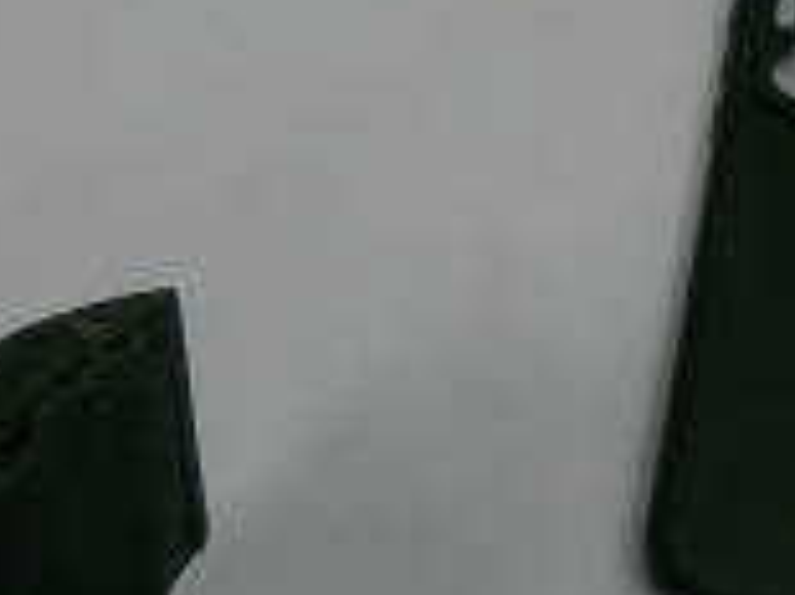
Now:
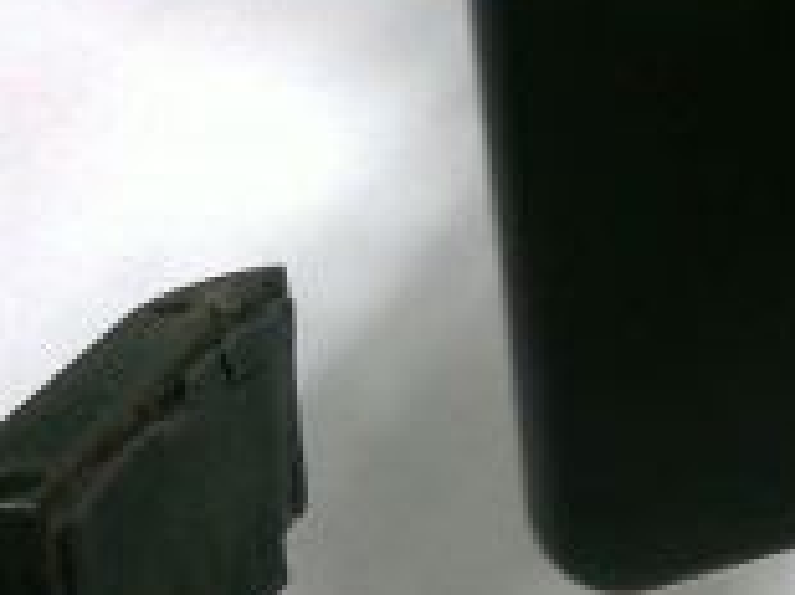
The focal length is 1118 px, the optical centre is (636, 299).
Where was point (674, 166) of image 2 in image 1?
moved
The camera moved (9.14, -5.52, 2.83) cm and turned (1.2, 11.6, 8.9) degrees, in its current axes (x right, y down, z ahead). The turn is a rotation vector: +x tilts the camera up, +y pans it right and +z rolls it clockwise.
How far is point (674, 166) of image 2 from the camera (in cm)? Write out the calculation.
Same point in image 1: it moved, so can't triangulate
Depth by eye ≈ 8.2 cm
